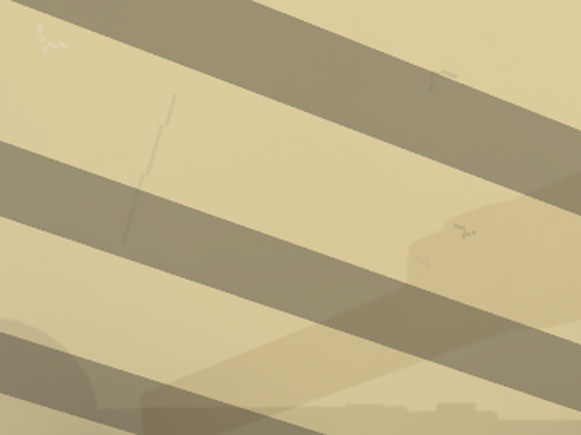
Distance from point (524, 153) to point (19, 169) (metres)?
Approximately 0.076 metres.
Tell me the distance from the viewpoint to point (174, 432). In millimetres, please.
The camera is 138 millimetres from point (174, 432).
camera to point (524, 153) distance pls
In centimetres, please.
The depth is 11.6 centimetres.
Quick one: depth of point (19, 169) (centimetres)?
12.2 centimetres from the camera.
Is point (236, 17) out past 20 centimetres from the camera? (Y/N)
N.
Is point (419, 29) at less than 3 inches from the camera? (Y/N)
N.
